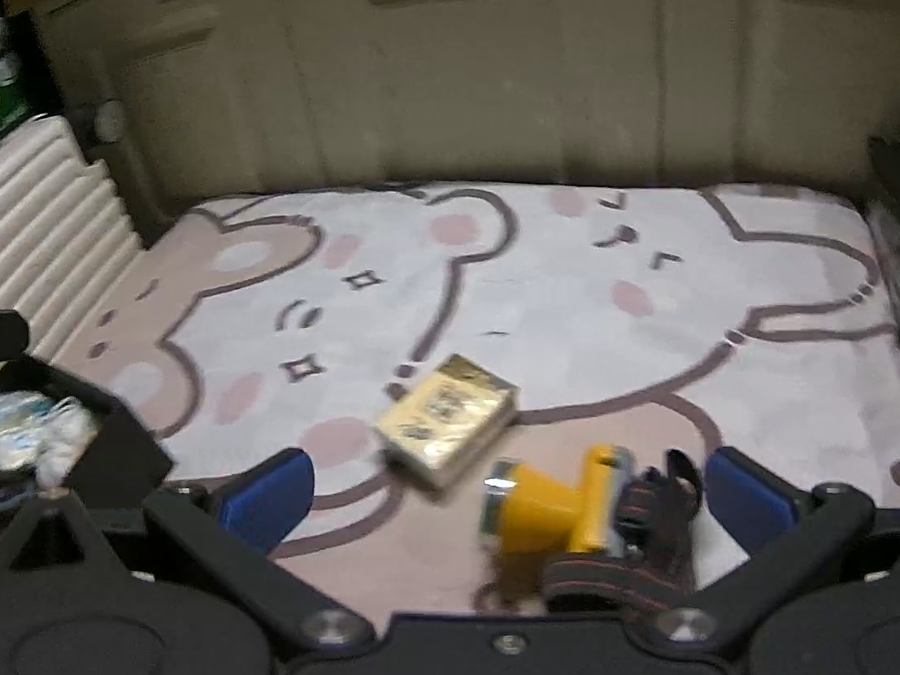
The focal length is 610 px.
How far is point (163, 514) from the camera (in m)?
0.073
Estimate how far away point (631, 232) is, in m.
0.501
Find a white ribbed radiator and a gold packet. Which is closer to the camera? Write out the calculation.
White ribbed radiator: at (38, 232), depth ≈ 45.9 cm
Gold packet: at (458, 408), depth ≈ 34.8 cm
Comparison: 34.8 < 45.9
Closer: gold packet
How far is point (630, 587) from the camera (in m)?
0.230
